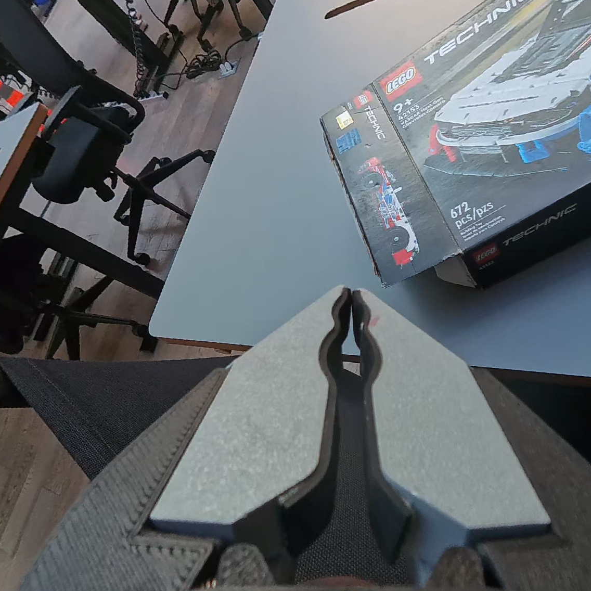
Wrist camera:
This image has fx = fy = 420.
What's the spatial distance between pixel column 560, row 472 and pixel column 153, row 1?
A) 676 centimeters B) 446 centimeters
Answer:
B
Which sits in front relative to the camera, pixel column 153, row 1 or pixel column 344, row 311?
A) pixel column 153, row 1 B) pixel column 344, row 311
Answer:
B
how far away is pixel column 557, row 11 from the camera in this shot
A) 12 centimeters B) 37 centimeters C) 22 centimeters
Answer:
B
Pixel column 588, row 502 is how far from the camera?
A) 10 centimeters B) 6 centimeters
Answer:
B
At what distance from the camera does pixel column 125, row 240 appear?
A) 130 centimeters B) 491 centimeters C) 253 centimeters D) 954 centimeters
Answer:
C
